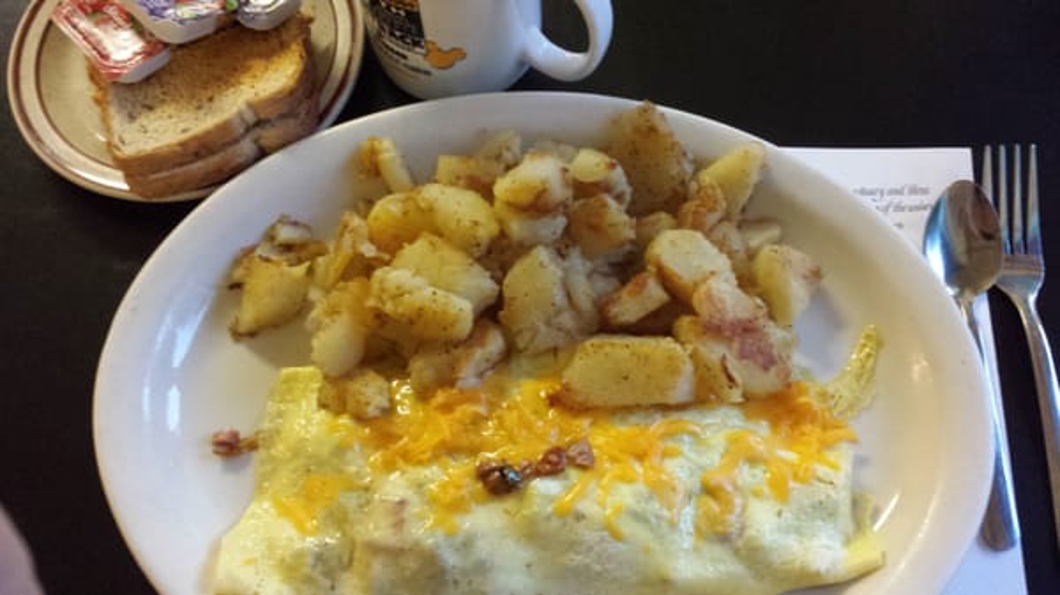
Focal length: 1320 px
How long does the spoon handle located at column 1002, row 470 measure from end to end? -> 9.6 cm
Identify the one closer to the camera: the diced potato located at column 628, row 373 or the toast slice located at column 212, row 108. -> the diced potato
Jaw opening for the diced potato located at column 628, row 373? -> 2.5 cm
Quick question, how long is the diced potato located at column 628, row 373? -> 4.7 cm
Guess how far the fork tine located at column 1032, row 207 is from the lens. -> 57.0 cm
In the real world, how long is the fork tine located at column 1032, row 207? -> 4.7 cm
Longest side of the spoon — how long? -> 15.5 cm
